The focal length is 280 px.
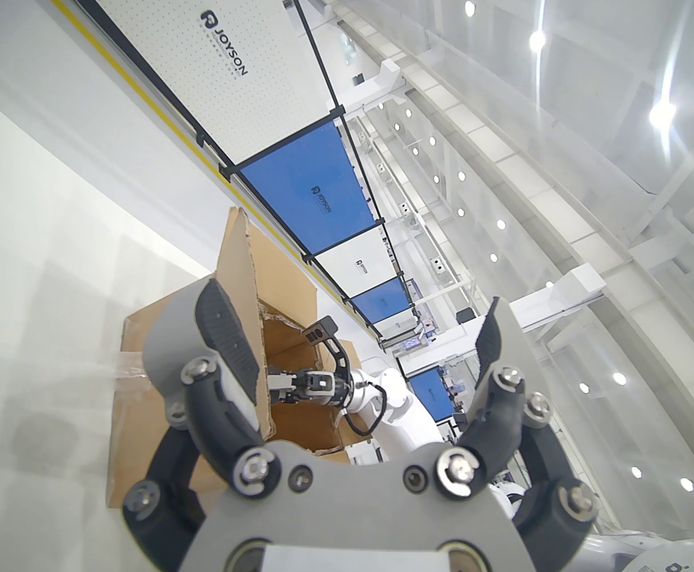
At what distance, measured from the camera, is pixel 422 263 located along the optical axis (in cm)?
946.7

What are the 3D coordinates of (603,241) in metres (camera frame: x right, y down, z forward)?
(6.438, -1.115, 6.308)

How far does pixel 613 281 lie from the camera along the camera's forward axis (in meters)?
5.862

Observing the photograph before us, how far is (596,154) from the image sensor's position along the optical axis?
248.36 inches

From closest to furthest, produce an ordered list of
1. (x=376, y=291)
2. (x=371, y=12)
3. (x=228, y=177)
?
(x=228, y=177), (x=376, y=291), (x=371, y=12)

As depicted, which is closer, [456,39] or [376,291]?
[376,291]

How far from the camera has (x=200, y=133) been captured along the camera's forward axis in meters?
2.065

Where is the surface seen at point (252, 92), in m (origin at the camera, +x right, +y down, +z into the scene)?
(-0.688, -1.398, 1.947)

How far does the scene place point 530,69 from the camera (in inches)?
275.37

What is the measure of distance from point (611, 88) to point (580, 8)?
199.5 centimetres

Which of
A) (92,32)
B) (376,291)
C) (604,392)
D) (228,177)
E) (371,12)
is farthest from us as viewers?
(371,12)

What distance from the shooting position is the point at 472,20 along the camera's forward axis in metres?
7.930

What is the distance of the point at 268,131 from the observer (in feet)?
7.215

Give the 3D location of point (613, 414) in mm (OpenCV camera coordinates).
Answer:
(7122, 3468, 6529)

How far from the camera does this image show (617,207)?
6.313 meters

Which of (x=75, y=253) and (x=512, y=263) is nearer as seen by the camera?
(x=75, y=253)

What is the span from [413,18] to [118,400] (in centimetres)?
1337.9

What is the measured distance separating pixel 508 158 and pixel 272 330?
31.992 ft

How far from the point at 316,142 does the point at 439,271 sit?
7839mm

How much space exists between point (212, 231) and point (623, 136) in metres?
8.948

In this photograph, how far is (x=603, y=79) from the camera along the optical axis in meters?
5.542

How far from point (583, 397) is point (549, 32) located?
10.055 metres

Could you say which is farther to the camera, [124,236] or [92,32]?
[92,32]
